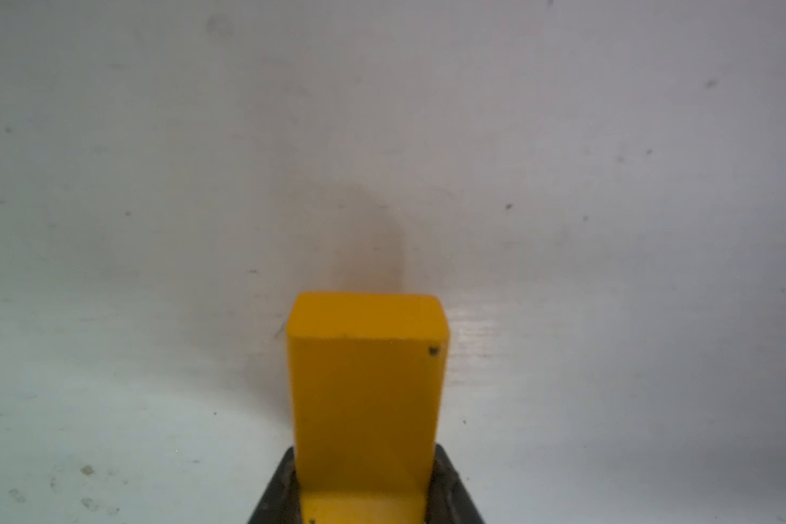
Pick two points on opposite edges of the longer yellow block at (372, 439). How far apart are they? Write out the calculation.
Physical size ≈ 2.9 cm
Edges: (296, 439), (434, 439)
Apparent size = 434 − 296 = 138 px
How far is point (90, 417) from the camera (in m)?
0.102
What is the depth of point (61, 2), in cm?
6.4
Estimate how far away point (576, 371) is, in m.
0.095
